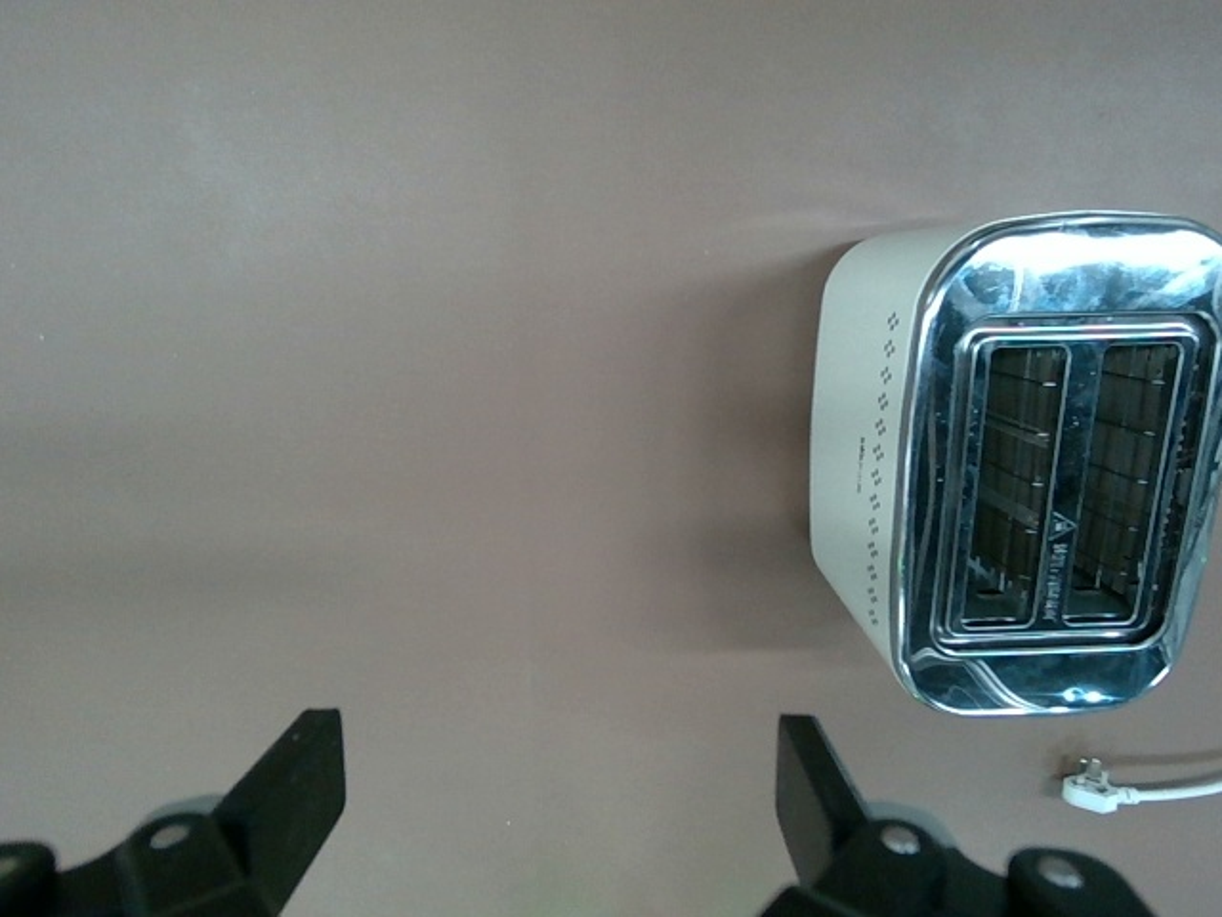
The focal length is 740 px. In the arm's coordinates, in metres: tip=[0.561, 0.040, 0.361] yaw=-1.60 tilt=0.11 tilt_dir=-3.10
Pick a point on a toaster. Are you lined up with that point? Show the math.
Toaster: at (1016, 428)
Going straight down, the gripper lands at: (590, 428)
Gap right in the image: about 0.212 m
Gap up in the image: about 0.025 m
Image right, in the arm's axes = (cos(yaw), sin(yaw)) = (cos(-1.60), sin(-1.60)) = (-0.029, -1.000)
Image up, in the arm's axes = (-sin(yaw), cos(yaw)) = (1.000, -0.029)
Move = gap right * image right + gap up * image up = 0.212 * (-0.029, -1.000) + 0.025 * (1.000, -0.029) = (0.019, -0.213) m
New position = tip + move = (0.561, 0.040) + (0.019, -0.213) = (0.580, -0.173) m
Distance to move = sqrt(0.019^2 + (-0.213)^2) = 0.214 m
Lined up (within 0.02 m)? 0.214 >= 0.02, so no
